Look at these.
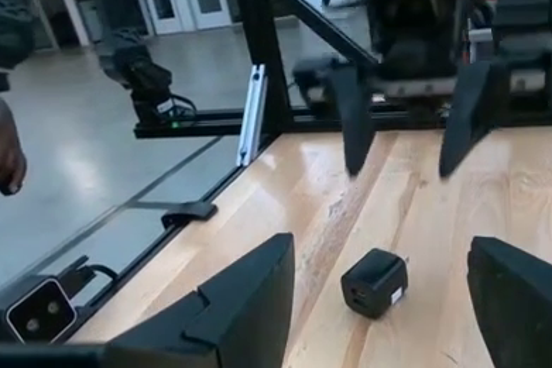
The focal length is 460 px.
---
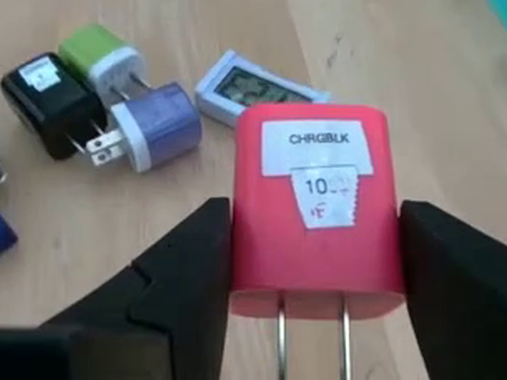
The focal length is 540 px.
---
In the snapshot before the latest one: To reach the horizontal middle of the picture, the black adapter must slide left.
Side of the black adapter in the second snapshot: left.
